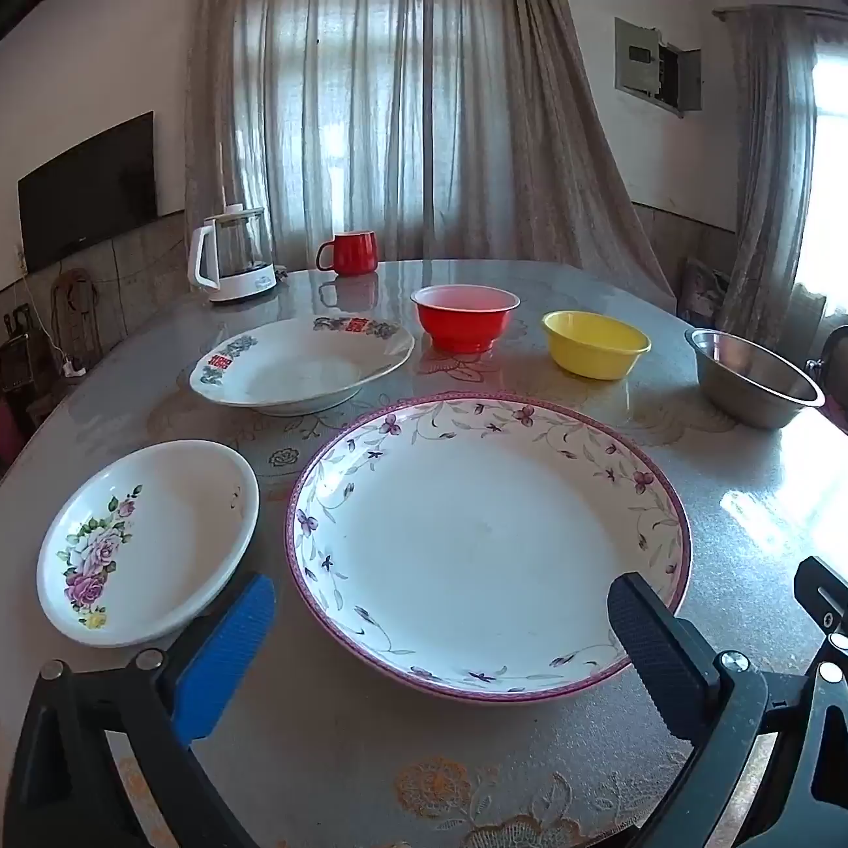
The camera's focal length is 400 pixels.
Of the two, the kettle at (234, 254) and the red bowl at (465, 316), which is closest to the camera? red bowl
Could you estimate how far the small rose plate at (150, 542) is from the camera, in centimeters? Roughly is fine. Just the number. 19
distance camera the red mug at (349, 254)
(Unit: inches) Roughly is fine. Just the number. 27
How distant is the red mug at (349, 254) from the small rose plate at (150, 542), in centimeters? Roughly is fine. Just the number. 67
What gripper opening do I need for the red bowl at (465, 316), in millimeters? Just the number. 93
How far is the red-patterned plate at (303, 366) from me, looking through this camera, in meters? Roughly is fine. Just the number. 0.37
